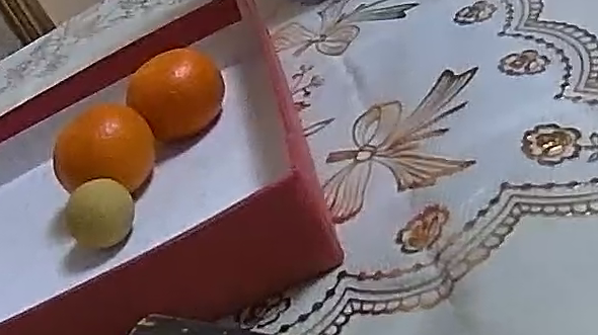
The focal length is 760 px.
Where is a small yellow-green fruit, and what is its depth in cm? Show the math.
Pixel: (98, 216)
Edge pixels: (99, 178), (99, 249)
Span in the image = 249 - 178 = 71 px
Actual span ≈ 2.7 cm
Depth = focal length × actual span / span in the image = 760 × 2.7 / 71 = 28.9 cm
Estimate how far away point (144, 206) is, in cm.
30.6
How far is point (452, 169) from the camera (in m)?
0.223
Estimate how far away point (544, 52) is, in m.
0.248
